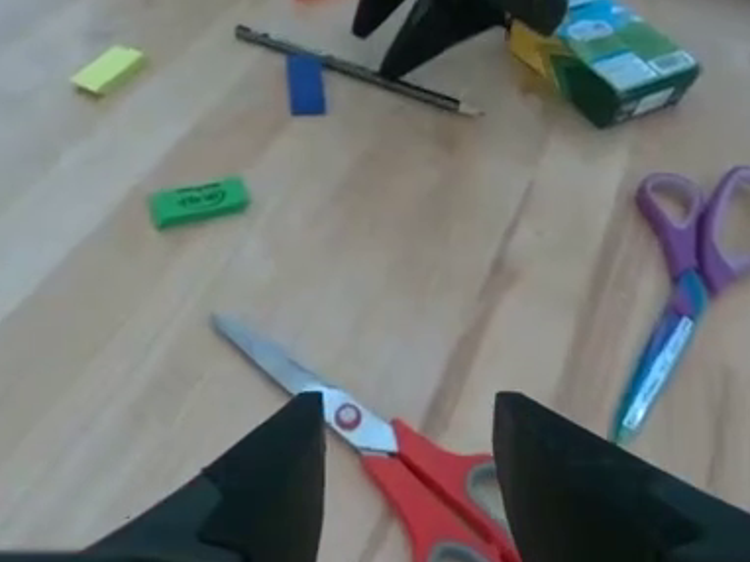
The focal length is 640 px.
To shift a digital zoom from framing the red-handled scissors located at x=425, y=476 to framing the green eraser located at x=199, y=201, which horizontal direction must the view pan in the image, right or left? left
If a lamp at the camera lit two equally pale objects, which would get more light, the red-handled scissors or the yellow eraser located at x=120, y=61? the red-handled scissors
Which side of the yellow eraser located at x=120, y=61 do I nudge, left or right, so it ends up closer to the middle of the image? left
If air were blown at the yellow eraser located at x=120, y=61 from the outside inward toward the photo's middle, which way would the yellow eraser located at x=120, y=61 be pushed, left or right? right
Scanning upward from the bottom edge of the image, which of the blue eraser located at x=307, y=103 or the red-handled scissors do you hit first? the red-handled scissors
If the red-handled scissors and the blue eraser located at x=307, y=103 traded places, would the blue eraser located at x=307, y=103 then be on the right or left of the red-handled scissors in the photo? right
